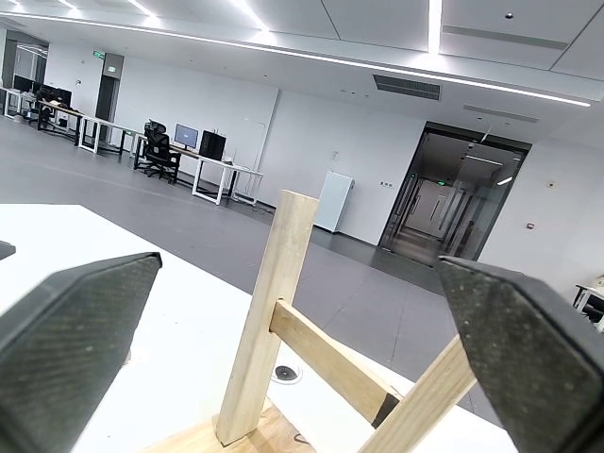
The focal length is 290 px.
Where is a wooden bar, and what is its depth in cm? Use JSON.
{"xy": [368, 394], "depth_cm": 18.5}
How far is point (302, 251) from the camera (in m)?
0.245
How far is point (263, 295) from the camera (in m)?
0.230
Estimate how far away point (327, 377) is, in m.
0.201
